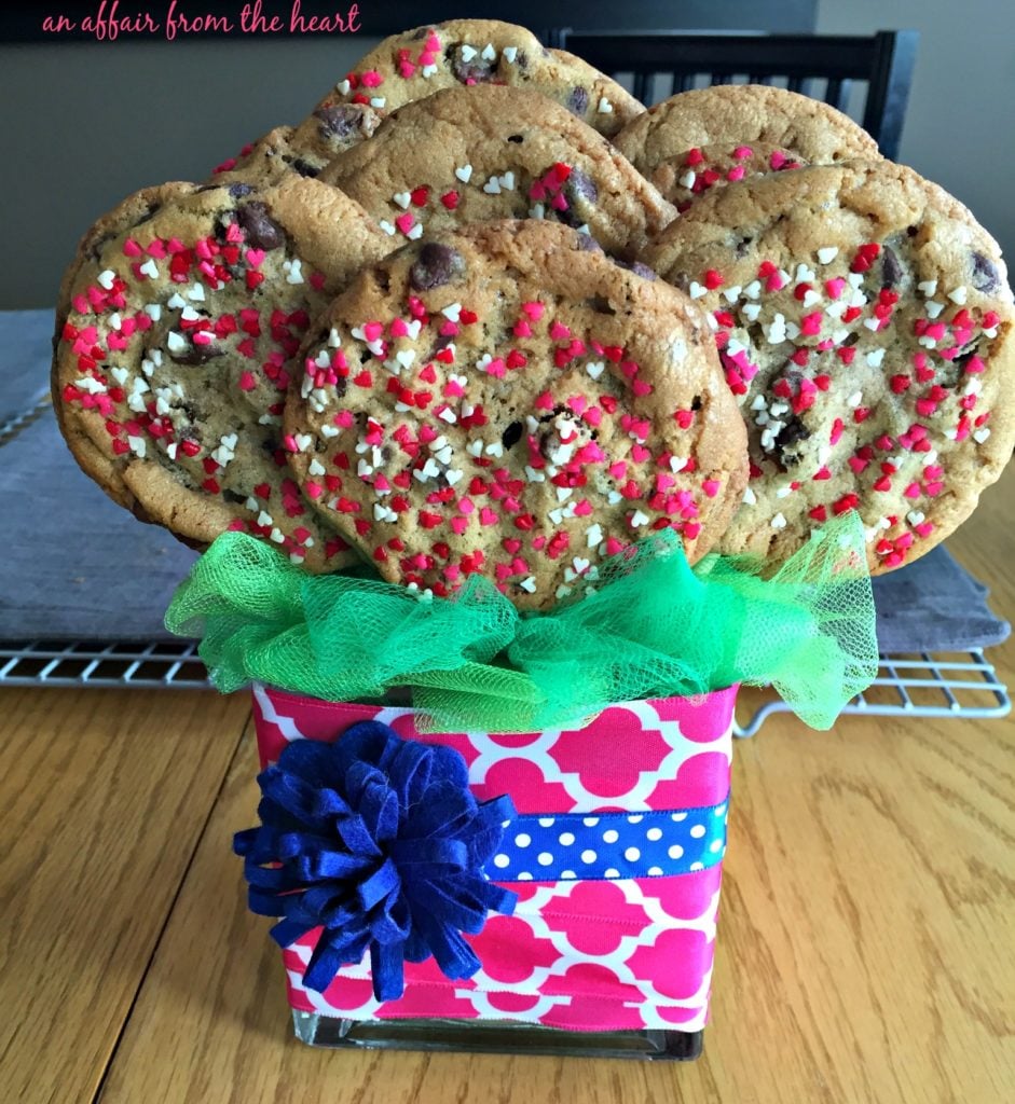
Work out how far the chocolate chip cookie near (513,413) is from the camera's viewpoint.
Approx. 15 inches
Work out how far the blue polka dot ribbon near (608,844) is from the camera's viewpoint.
Approx. 16 inches
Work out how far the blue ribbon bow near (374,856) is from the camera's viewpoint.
Approx. 16 inches
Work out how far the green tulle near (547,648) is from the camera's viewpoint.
Approx. 15 inches
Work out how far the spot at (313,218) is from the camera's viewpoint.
Approx. 15 inches
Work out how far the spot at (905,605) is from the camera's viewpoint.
Approx. 24 inches
